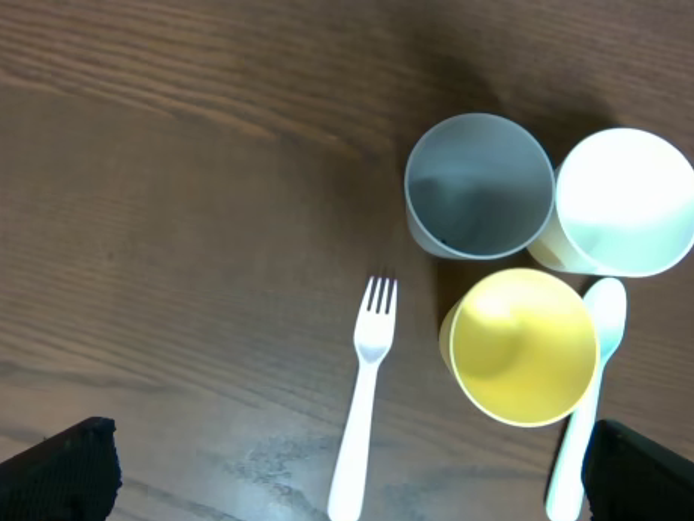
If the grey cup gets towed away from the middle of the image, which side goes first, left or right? right
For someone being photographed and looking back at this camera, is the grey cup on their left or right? left
